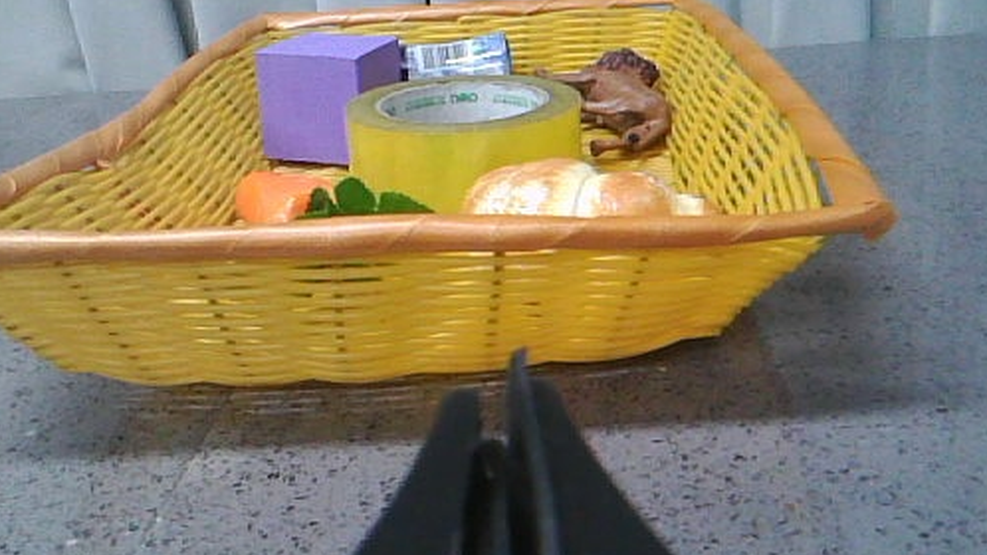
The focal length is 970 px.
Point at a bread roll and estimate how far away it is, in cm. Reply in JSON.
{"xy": [569, 191], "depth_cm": 32.3}
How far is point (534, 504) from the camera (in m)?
0.086
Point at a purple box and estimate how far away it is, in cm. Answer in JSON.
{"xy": [326, 92], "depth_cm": 51.3}
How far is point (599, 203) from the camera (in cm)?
31.9
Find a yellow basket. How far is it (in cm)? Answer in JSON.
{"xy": [452, 290], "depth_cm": 27.9}
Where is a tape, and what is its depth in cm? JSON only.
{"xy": [460, 135], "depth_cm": 40.6}
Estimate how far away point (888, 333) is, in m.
0.338
